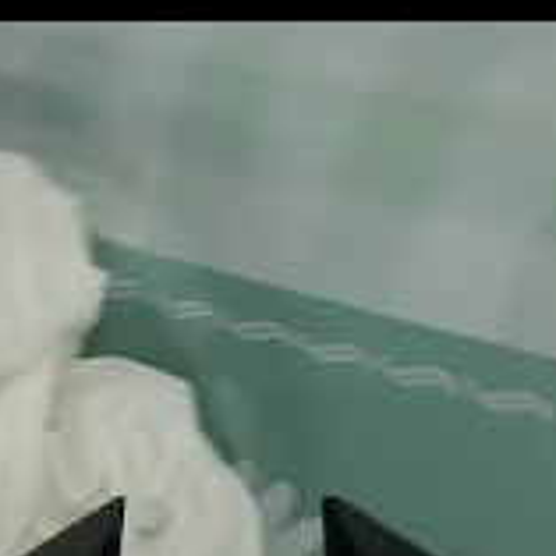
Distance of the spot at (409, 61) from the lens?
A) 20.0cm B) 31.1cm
B
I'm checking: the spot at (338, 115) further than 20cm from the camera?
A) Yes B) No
A
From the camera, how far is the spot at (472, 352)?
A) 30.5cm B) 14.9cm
A
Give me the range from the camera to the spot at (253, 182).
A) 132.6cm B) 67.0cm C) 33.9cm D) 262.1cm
C
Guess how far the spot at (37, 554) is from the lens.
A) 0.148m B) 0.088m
A
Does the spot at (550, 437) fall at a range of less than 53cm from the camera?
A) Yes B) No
A
